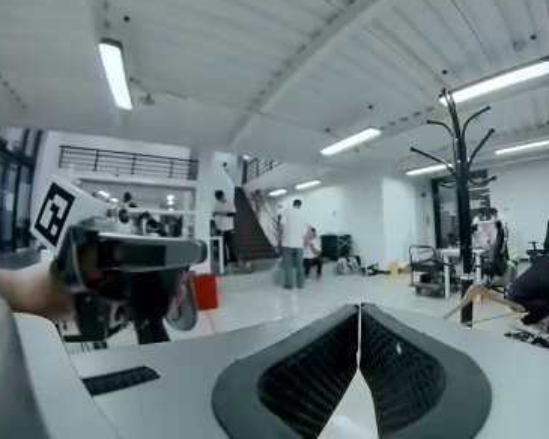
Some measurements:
From the camera's viewpoint, the farther of the rack at (467, 220) and point (402, 223) is point (402, 223).
From the camera's viewpoint, the farther of point (263, 145) and point (337, 200) is point (337, 200).
From the camera's viewpoint, the farther of point (318, 292) and point (170, 259) is point (318, 292).
Seen from the camera, point (330, 193) lies at a depth of 19 ft.
Point (360, 236) sits 17 ft from the camera.
